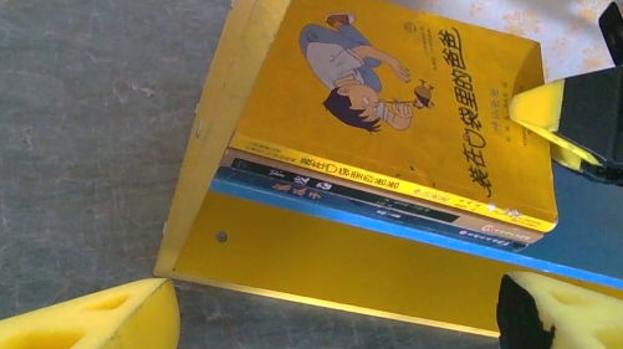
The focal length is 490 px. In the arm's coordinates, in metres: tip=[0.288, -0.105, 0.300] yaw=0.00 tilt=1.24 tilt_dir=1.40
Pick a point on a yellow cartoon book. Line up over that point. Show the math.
Yellow cartoon book: pixel (379, 93)
Spot straight below the gripper: below the image
Offset right in the image ≈ 0.074 m
Offset up in the image ≈ 0.179 m
Image right, in the arm's axes = (cos(yaw), sin(yaw)) = (cos(0.00), sin(0.00)) = (1.000, 0.000)
Image up, in the arm's axes = (-sin(yaw), cos(yaw)) = (0.000, 1.000)
Move = offset right · image right + offset up · image up = 0.074 · (1.000, 0.000) + 0.179 · (0.000, 1.000) = (0.074, 0.179) m
Target = tip + move = (0.288, -0.105) + (0.074, 0.179) = (0.362, 0.074) m
Length of the move = √(0.074² + 0.179²) = 0.194 m
Already lined up (within 0.02 m)? 0.194 ≥ 0.02, so no
